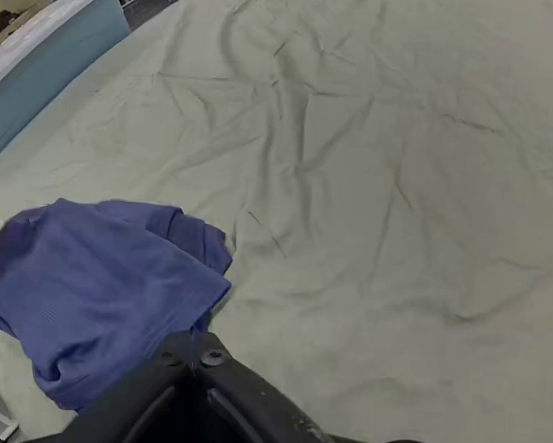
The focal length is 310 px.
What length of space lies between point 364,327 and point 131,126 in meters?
0.38

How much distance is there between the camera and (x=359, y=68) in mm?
360

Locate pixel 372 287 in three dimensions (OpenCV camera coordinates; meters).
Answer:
(0.069, 0.047, 0.214)

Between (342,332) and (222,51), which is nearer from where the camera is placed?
(342,332)

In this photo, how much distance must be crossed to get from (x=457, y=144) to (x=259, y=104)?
0.728 feet

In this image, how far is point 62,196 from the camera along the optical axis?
1.068 feet

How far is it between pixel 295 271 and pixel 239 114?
0.680 ft

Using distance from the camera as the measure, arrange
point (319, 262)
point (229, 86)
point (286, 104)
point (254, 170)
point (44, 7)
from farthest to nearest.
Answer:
point (44, 7)
point (229, 86)
point (286, 104)
point (254, 170)
point (319, 262)

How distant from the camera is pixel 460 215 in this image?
23.0 cm

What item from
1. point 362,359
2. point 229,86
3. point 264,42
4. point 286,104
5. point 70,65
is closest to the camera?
point 362,359

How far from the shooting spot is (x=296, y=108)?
1.094 feet

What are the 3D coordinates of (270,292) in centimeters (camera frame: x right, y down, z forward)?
(-0.3, 5.1, 22.4)

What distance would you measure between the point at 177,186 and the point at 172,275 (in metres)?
0.12

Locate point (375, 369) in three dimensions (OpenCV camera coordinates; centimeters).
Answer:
(6.7, 9.3, 18.3)

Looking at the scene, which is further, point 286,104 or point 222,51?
point 222,51

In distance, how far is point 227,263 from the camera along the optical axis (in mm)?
240

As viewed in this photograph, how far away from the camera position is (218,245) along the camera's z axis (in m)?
0.25

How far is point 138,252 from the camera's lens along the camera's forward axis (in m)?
0.21

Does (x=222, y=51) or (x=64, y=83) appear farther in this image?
(x=64, y=83)

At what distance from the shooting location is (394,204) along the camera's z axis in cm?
24.7

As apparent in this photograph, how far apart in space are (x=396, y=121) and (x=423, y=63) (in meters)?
0.13

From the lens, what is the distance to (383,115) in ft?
1.00

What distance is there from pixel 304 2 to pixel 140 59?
1.174 ft
